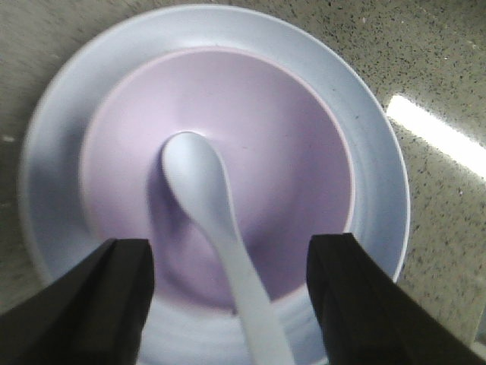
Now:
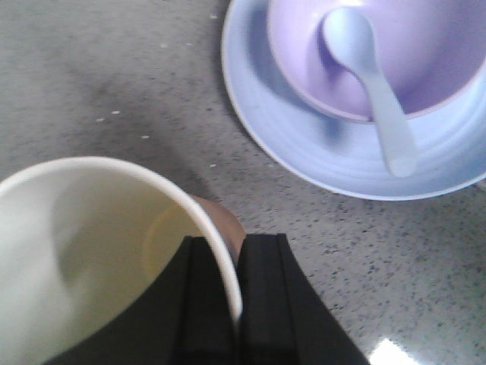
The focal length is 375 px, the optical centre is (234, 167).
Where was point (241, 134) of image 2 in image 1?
hidden
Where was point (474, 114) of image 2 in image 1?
hidden
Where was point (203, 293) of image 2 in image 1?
on the gripper
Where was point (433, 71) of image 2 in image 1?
[293, 218]
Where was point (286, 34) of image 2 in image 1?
[113, 182]
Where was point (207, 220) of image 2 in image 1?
moved
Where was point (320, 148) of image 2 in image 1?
[173, 321]
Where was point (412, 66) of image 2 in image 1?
[269, 205]
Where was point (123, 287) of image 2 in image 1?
out of view
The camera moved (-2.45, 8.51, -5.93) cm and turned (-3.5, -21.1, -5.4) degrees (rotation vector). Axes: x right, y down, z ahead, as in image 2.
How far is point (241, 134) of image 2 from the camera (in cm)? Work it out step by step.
In image 1: hidden, so can't triangulate
Estimated depth: about 29.1 cm
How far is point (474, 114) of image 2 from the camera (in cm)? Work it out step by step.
In image 1: hidden, so can't triangulate
Estimated depth: about 26.4 cm
